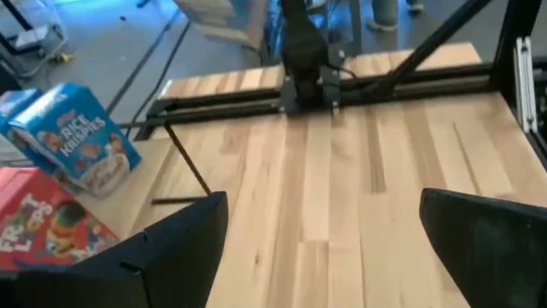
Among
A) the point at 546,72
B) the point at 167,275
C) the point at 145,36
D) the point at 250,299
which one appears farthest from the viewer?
the point at 145,36

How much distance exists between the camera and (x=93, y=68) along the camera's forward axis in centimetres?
291.1

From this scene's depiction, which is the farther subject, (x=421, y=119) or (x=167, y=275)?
(x=421, y=119)

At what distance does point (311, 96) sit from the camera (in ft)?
2.208

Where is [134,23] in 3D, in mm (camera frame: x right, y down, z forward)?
(-1484, -1393, 3534)

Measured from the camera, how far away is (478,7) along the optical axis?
1.582 ft

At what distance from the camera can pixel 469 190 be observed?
1.515 ft

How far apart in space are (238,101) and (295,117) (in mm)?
157

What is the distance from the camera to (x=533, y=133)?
0.498 metres

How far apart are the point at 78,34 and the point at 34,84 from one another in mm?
988

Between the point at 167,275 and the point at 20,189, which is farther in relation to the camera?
the point at 20,189

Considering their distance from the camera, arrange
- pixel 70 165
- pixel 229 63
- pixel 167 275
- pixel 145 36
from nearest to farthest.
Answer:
pixel 167 275 → pixel 70 165 → pixel 229 63 → pixel 145 36

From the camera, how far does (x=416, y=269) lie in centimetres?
40.8

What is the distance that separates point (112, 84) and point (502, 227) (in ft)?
9.564

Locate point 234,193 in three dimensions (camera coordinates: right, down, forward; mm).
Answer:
(-67, 70, 579)

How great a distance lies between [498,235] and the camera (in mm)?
68

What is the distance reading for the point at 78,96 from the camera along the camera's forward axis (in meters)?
0.358

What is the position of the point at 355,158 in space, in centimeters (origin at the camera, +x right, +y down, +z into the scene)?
(14.4, 0.8, 56.5)

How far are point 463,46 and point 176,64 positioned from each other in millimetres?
2333

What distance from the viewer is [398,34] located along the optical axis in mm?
2250

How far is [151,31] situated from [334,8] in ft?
5.908

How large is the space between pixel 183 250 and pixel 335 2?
117.40 inches

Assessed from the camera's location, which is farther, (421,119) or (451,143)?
(421,119)
